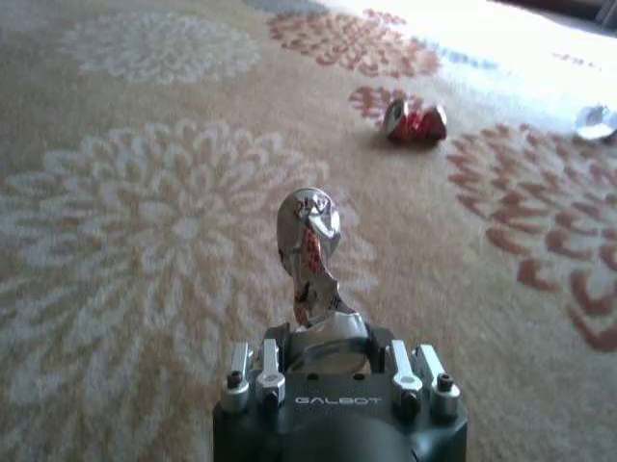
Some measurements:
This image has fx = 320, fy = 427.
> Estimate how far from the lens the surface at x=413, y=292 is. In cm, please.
I'd say 33.2 cm.
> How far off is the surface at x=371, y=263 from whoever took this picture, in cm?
About 35.2 cm from the camera.
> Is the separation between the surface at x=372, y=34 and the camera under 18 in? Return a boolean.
False
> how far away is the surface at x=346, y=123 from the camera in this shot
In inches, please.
Somewhere near 22.9 in.
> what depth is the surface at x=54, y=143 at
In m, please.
0.424 m, roughly.
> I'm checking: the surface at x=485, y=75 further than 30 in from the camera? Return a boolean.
True
